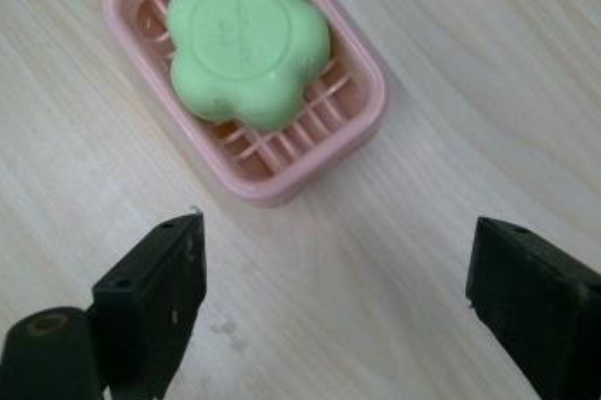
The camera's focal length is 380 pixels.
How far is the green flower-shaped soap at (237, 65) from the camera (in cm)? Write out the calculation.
True size ≈ 5.8 cm
Edge pixels: (172, 65), (323, 65)
Size in the image = 323 - 172 = 151 px
Distance = focal length · true size / size in the image = 380 · 5.8 / 151 = 14.6 cm
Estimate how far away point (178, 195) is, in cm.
19.2
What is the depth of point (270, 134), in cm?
17.4
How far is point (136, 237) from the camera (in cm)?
19.2
